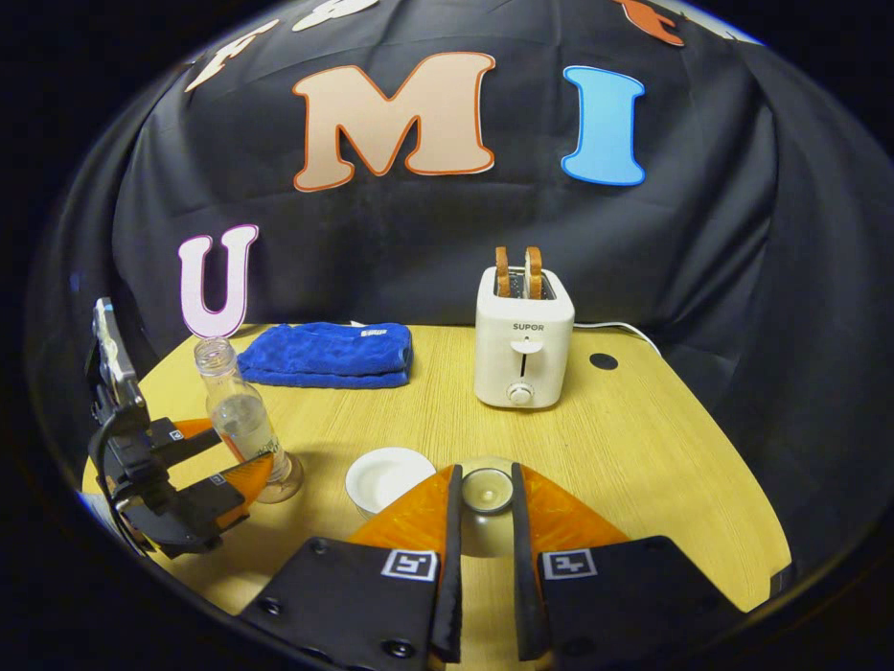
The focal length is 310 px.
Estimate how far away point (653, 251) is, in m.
0.54
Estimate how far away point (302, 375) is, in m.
0.45
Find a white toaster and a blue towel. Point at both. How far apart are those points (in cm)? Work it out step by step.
White toaster: at (523, 326), depth ≈ 36.1 cm
Blue towel: at (319, 355), depth ≈ 47.8 cm
Gap in the image plane ≈ 34.0 cm
Depth gap = 47.8 − 36.1 = 11.7 cm
Distance = √(gap in the image plane² + depth gap²) = √(34.0² + 11.7²) = 36.0 cm
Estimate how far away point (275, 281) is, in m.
0.59
